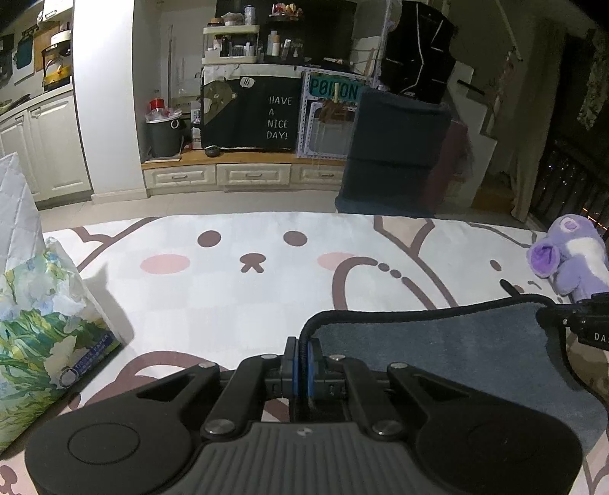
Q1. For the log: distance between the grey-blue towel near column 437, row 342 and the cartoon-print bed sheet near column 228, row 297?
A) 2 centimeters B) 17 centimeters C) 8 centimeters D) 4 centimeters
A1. B)

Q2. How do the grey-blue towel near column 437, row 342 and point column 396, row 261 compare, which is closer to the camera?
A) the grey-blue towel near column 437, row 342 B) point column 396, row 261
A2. A)

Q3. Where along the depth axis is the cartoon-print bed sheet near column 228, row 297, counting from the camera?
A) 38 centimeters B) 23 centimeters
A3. B)

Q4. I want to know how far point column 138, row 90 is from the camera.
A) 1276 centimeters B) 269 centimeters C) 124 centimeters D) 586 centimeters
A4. C)

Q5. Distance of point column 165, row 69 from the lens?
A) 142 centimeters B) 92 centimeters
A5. A)

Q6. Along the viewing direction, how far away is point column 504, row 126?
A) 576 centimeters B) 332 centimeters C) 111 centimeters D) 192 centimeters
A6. D)

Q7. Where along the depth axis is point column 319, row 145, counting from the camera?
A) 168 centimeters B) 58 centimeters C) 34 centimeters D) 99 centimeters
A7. A)

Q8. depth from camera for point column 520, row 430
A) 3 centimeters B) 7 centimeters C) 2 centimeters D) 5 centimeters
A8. D)

